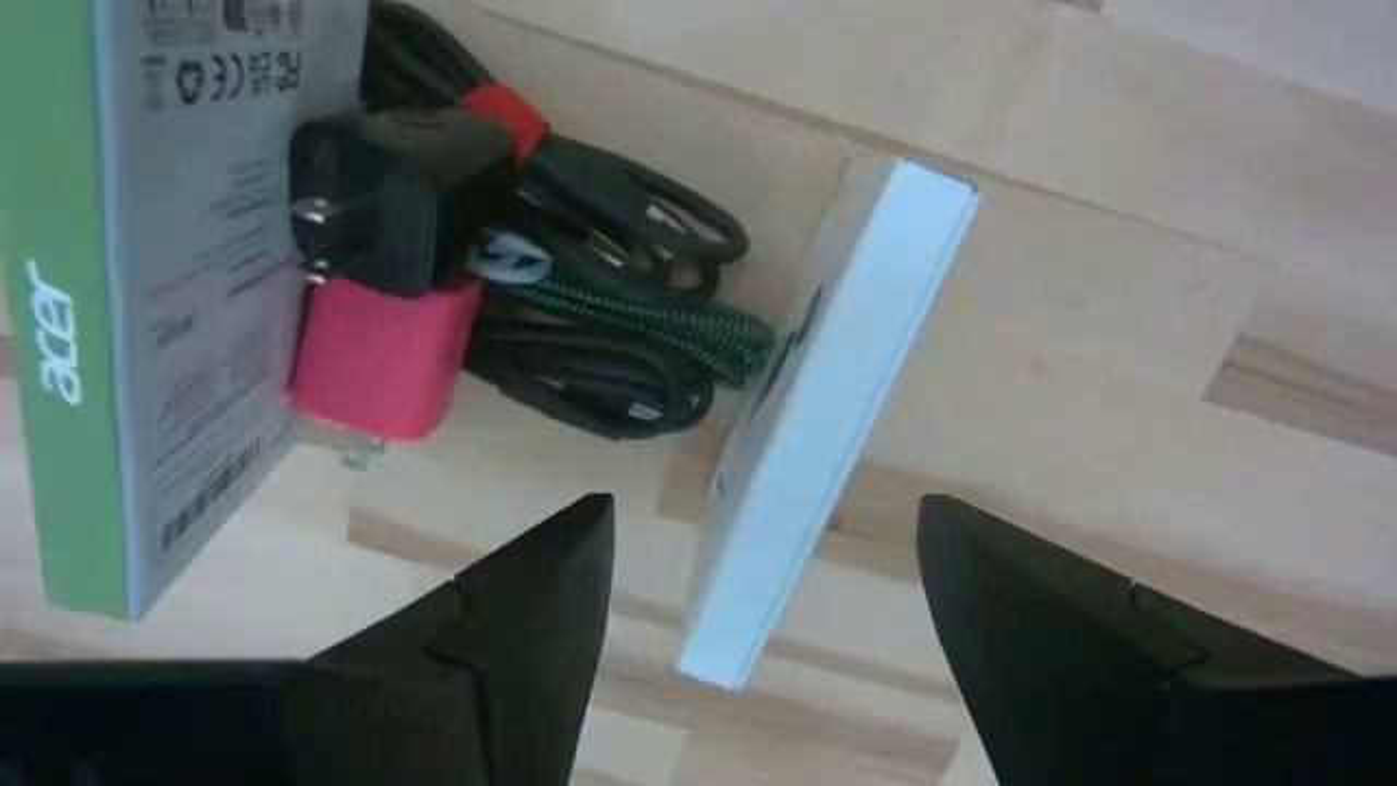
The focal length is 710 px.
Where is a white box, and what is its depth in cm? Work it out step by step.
Pixel: (830, 415)
Edges: (683, 670), (923, 166)
Apparent size = sqrt((923 - 683)^2 + (670 - 166)^2) = 558 px
True size: about 11.3 cm
Distance from the camera = focal length * true size / apparent size = 710 * 11.3 / 558 = 14.4 cm
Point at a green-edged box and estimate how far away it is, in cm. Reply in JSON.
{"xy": [151, 284], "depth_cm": 10.9}
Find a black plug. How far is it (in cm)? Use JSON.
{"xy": [393, 162], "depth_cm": 13.7}
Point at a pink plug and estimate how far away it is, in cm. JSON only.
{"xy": [385, 359], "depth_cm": 16.3}
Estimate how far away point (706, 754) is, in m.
0.279
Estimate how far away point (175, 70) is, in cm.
10.1
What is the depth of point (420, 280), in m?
0.148
